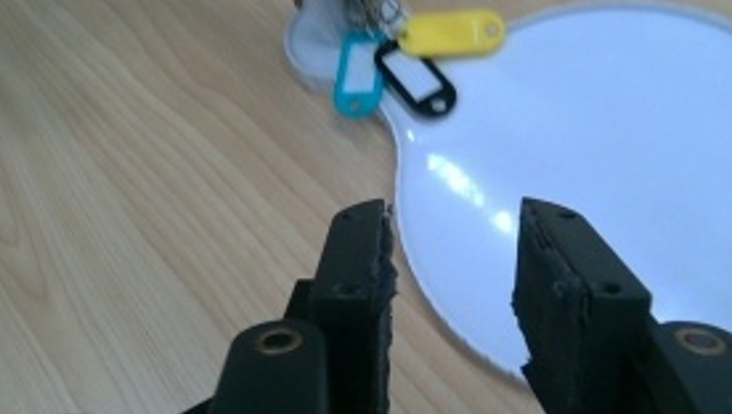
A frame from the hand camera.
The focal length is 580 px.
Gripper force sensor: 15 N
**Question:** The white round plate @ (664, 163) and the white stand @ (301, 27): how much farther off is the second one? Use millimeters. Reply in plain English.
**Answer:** Behind the white round plate @ (664, 163), at a greater camera distance, sits the white stand @ (301, 27), by 78 millimeters.

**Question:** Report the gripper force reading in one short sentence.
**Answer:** The gripper force reading is 15 N.

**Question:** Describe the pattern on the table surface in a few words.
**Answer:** Streaky wood grain

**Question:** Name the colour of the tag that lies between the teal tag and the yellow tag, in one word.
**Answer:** Black

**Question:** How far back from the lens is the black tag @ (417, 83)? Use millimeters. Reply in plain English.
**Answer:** The z-distance from the camera to the black tag @ (417, 83) is 254 millimeters.

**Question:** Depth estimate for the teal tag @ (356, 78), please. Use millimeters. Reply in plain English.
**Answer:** Looking through the camera, the teal tag @ (356, 78) is about 265 millimeters away.

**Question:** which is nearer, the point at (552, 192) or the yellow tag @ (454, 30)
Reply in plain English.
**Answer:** The point at (552, 192) and the yellow tag @ (454, 30) differ in depth, and the closer of them is the point at (552, 192).

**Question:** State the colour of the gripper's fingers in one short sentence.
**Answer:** The gripper's fingers are black.

